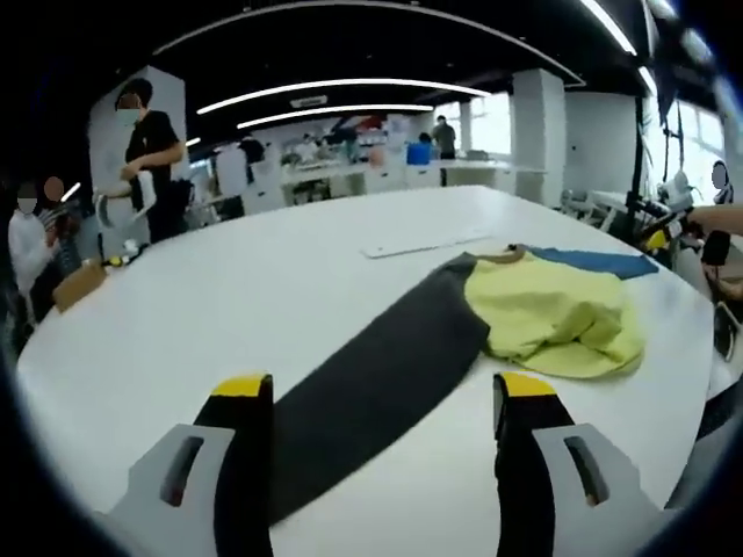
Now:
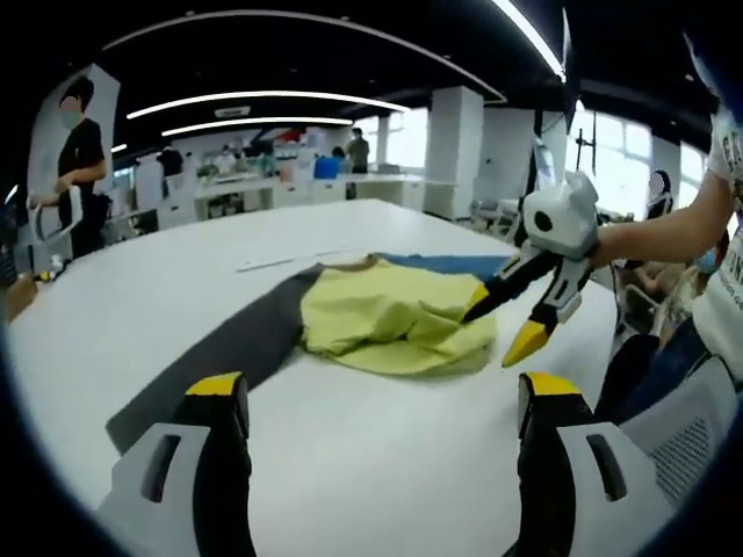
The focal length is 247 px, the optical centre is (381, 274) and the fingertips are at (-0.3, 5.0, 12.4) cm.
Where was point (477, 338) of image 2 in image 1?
[637, 340]
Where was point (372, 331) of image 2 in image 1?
[553, 332]
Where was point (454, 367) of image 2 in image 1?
[619, 370]
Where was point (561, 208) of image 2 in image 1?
out of view
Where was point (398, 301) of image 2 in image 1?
[584, 300]
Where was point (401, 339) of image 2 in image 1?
[575, 341]
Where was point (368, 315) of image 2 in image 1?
[546, 313]
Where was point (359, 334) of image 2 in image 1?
[542, 335]
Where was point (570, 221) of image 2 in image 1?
out of view
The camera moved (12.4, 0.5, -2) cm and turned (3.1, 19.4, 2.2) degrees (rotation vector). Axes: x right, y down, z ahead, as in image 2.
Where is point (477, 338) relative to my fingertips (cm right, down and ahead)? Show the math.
Match in image 1: (637, 340)
Lens distortion: too large to triangulate
Depth by eye ≈ 27.8 cm
Right of the camera ≈ 11.7 cm
Down from the camera ≈ 7.8 cm
Offset = (right, down, depth) - fingertips = (11.7, 7.8, 27.8) - (-0.3, 5.0, 12.4) = (12.0, 2.8, 15.4) cm
Between the fingers? no
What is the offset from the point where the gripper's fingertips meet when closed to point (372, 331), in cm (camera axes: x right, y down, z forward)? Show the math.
Match in image 1: (553, 332)
Lens distortion: too large to triangulate
Depth by eye ≈ 28.6 cm
Right of the camera ≈ -1.2 cm
Down from the camera ≈ 6.7 cm
Offset = (right, down, depth) - fingertips = (-1.2, 6.7, 28.6) - (-0.3, 5.0, 12.4) = (-0.9, 1.7, 16.2) cm
Between the fingers? no
